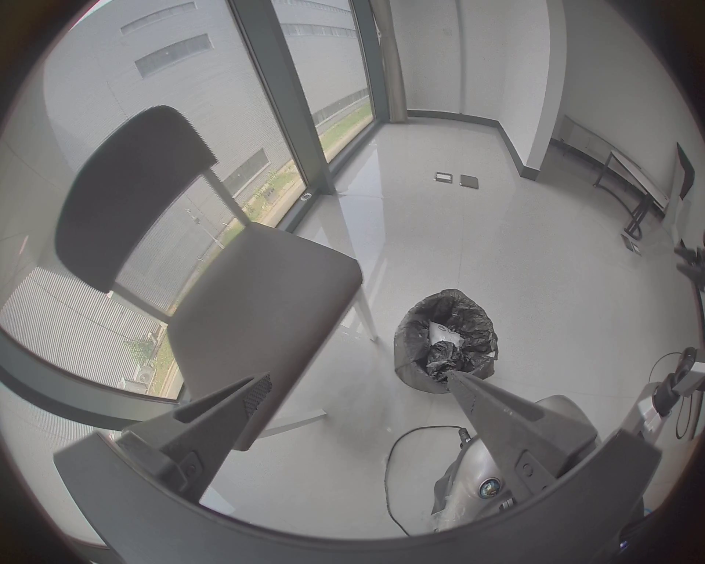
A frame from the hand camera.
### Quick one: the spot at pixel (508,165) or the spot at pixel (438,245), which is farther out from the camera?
the spot at pixel (508,165)

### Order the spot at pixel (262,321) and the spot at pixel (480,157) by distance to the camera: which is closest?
the spot at pixel (262,321)

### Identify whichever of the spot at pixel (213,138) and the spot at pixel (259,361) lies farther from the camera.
the spot at pixel (213,138)

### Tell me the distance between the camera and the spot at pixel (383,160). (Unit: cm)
129.2cm

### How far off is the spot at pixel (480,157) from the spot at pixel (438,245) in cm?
108.9cm

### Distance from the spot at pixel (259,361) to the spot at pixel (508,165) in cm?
190.6cm

